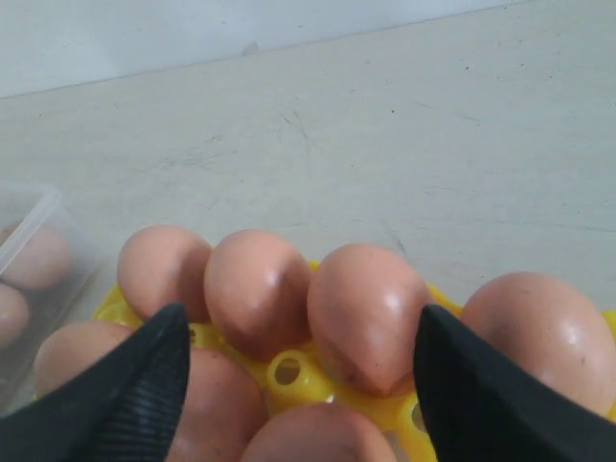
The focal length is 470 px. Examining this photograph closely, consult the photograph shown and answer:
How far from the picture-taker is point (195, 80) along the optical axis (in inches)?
18.05

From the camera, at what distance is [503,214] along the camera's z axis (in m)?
0.229

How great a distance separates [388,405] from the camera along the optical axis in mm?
147

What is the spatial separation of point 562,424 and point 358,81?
12.27 inches

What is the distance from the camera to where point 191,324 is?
19.1cm

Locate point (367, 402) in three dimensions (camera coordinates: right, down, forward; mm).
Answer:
(19, 60, 150)

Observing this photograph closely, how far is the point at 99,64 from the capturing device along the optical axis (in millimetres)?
527

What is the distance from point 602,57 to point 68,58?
512 mm

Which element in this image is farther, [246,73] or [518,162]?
[246,73]

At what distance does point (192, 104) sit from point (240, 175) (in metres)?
0.135

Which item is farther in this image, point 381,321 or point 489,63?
point 489,63

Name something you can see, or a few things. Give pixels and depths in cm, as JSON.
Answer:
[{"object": "eggs", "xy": [366, 318], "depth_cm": 14.4}, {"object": "tray", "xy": [289, 370], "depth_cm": 16.4}]

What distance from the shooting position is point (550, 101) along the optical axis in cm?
26.8

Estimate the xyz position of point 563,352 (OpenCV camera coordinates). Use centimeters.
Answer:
(6.4, 3.5, 12.0)

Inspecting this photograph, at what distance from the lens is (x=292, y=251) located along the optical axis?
0.182m

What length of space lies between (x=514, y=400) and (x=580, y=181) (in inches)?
7.18

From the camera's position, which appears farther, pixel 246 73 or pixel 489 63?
pixel 246 73

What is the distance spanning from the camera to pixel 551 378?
11.9 cm
